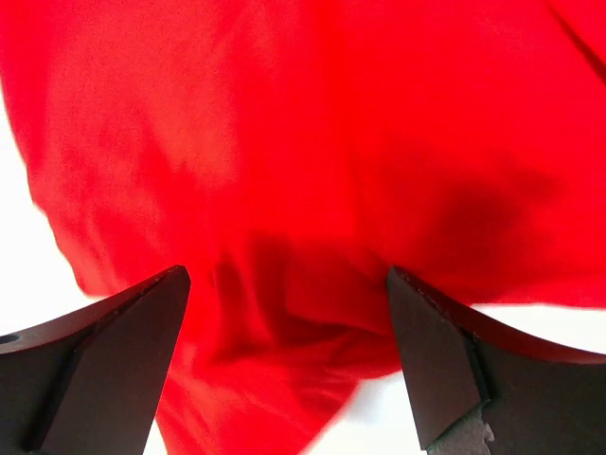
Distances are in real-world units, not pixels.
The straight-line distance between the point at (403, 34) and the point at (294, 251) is 8.8 centimetres.
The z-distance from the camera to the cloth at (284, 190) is 14.6 centimetres.
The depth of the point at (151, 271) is 18.0 centimetres.
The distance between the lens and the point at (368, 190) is 13.9 centimetres.
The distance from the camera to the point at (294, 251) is 15.3 centimetres.
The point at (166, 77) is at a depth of 15.3 centimetres.
